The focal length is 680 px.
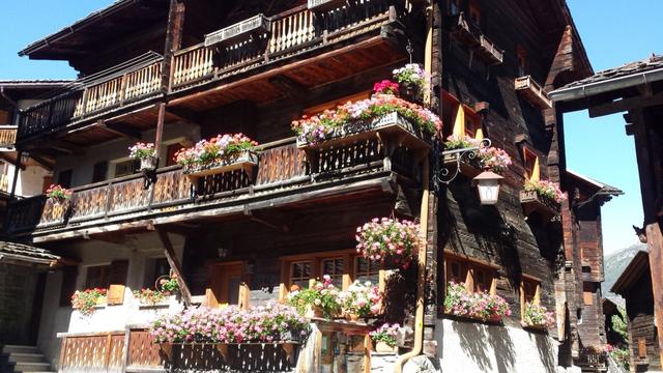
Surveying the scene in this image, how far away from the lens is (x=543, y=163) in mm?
19641

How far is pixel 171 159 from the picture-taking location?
19.1 meters

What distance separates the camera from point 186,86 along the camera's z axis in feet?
55.8

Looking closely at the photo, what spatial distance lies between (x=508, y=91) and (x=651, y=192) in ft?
29.8

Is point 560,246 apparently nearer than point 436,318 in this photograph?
No

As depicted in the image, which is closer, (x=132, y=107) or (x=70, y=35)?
(x=132, y=107)

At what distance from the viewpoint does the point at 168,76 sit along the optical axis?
57.6 ft

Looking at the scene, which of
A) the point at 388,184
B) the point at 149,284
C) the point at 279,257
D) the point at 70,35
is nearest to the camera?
the point at 388,184

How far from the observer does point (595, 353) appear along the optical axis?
18.3m

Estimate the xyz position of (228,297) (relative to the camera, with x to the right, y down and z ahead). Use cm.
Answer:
(-246, 266, 1620)

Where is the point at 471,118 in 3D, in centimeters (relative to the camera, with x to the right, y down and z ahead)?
(332, -161, 1605)

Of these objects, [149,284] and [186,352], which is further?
[149,284]

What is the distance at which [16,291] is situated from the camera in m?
20.2

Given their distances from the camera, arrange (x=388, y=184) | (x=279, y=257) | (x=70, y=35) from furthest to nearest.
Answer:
(x=70, y=35) → (x=279, y=257) → (x=388, y=184)

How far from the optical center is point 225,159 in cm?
1470

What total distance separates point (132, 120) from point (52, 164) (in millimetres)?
6399

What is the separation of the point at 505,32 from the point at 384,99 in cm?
800

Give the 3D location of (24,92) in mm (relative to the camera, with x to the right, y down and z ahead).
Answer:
(-11749, -3586, 25938)

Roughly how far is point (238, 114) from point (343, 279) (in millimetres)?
5509

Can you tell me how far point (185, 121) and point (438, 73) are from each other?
7.31 meters

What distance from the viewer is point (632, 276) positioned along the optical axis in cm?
2006

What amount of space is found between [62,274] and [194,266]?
5.94 m

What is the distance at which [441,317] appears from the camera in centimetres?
1307
